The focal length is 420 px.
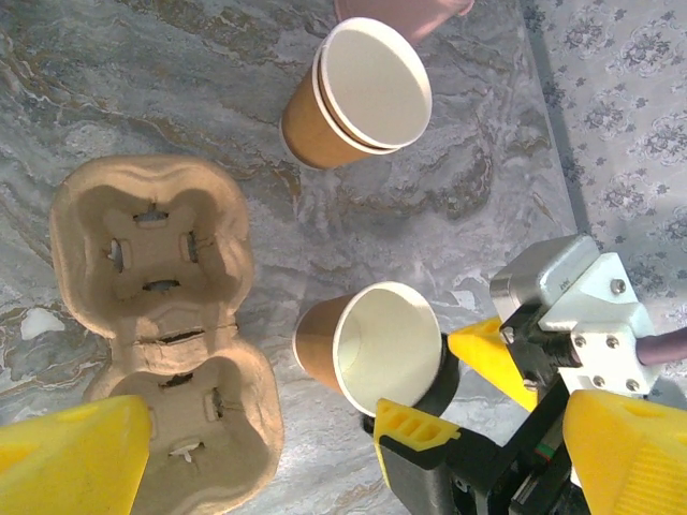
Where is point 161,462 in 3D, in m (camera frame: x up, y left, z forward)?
(-0.129, 0.118, 0.262)

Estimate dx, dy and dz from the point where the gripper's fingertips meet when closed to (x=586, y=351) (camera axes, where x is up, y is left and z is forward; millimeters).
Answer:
(8, -67, 27)

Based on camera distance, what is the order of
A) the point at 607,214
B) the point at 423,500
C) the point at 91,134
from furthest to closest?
the point at 607,214 > the point at 91,134 > the point at 423,500

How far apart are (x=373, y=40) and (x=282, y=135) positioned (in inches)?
4.17

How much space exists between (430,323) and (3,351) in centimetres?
26.3

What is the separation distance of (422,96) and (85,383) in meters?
0.295

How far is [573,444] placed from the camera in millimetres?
91

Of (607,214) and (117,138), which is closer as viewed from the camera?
(117,138)

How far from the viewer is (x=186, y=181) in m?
0.259

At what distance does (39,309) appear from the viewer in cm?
25.4

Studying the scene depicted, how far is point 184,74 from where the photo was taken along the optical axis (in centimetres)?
31.5

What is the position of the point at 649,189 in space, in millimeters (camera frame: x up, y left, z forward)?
(92, -403, 557)

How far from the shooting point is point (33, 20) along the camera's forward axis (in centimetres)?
26.8

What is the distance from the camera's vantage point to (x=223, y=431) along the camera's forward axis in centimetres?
28.3

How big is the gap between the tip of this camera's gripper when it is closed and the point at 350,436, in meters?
0.288

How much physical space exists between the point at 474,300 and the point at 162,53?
36.6 centimetres

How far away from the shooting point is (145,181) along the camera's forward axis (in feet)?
0.803

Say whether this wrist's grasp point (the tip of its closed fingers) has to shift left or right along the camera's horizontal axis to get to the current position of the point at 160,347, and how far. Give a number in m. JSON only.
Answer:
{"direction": "left", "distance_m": 0.105}

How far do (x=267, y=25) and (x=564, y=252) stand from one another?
1.056ft

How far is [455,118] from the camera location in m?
0.466

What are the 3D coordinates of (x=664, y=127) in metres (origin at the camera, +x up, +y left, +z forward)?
(0.166, -0.400, 0.527)

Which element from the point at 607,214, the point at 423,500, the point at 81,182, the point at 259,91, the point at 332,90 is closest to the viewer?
the point at 423,500

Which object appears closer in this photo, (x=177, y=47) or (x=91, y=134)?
(x=91, y=134)

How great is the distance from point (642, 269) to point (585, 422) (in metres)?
0.623

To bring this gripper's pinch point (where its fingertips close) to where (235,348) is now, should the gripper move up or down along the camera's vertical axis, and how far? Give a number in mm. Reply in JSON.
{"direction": "down", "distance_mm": 20}

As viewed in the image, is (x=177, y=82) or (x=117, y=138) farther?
(x=177, y=82)

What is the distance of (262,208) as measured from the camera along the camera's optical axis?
1.103ft
